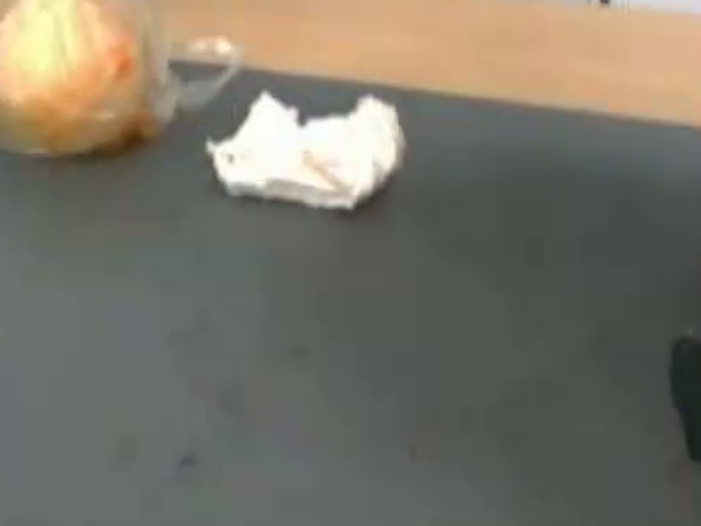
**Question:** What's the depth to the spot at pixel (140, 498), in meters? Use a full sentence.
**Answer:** Measured from the camera, the spot at pixel (140, 498) is 0.236 m away.

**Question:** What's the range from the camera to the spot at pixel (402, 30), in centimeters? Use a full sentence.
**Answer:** From the lens, the spot at pixel (402, 30) is about 61.6 cm away.

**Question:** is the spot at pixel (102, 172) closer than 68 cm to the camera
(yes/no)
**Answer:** yes

